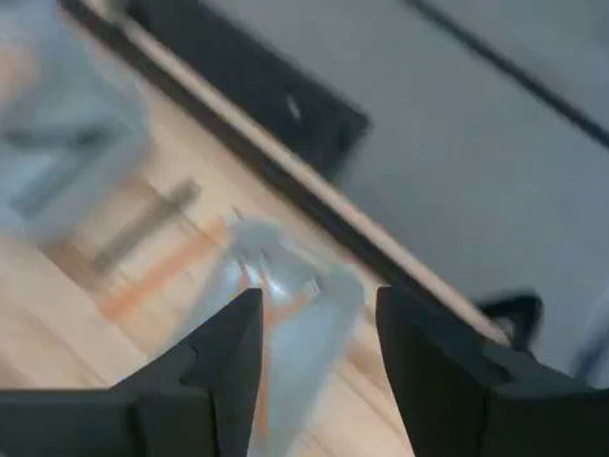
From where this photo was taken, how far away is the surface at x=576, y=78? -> ~178.5 centimeters.
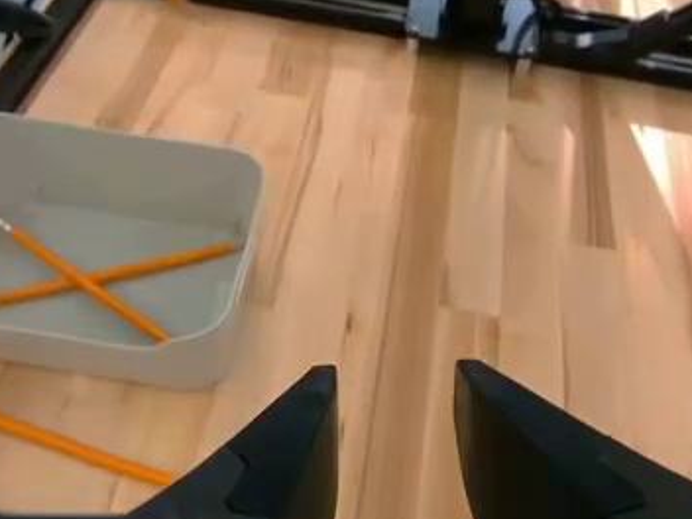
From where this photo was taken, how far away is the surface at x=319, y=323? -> ~42.7 centimeters.
